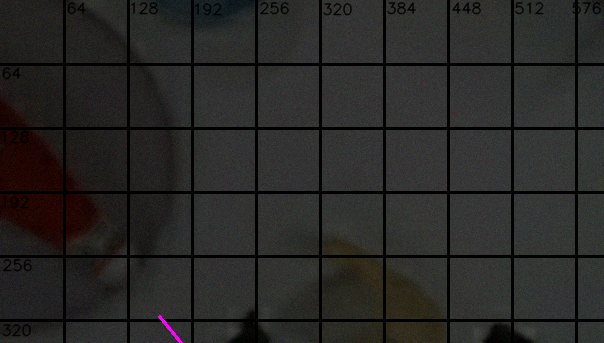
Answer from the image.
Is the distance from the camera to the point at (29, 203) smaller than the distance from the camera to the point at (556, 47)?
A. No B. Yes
B. Yes

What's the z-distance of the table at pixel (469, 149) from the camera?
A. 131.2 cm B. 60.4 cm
B. 60.4 cm

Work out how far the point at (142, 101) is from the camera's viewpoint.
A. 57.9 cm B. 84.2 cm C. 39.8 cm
A. 57.9 cm

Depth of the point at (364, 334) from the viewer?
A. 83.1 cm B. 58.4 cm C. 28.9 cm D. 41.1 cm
B. 58.4 cm

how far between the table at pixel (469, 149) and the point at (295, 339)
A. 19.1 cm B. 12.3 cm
A. 19.1 cm

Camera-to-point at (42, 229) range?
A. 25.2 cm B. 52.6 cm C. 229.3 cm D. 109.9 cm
B. 52.6 cm

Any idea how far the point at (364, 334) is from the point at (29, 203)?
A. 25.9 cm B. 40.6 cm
A. 25.9 cm

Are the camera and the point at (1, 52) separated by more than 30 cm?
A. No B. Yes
B. Yes

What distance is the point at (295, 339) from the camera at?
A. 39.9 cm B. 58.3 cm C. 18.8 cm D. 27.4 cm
B. 58.3 cm

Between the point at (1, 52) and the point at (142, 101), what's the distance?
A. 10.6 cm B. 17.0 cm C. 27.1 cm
A. 10.6 cm

